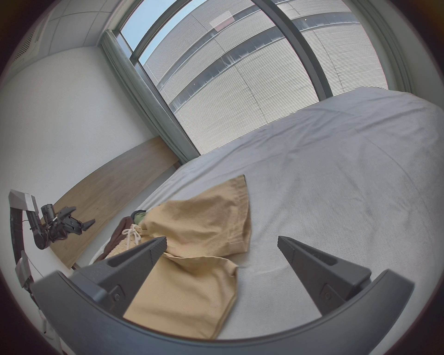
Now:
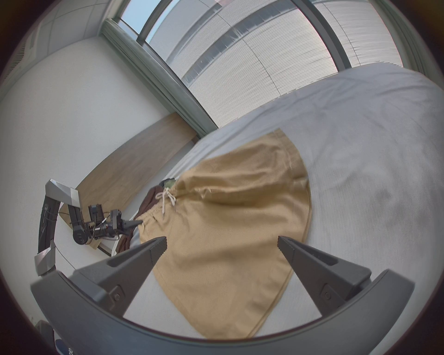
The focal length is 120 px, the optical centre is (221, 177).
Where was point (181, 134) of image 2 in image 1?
[163, 159]
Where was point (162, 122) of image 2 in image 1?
[145, 145]
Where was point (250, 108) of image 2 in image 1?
[231, 138]
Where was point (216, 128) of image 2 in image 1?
[198, 156]
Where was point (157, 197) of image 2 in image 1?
[124, 233]
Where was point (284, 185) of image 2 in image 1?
[219, 261]
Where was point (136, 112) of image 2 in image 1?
[120, 133]
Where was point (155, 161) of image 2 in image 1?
[134, 186]
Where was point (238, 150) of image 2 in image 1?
[196, 199]
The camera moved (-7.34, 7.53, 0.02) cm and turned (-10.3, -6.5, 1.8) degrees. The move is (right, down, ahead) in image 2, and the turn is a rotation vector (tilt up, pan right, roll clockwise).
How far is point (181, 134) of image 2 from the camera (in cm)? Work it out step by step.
Match in image 1: (163, 159)
Lens distortion: too large to triangulate
Depth by eye: about 126.0 cm
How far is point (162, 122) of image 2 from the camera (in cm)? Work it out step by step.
Match in image 1: (145, 145)
Lens distortion: too large to triangulate
Depth by eye: about 112.9 cm
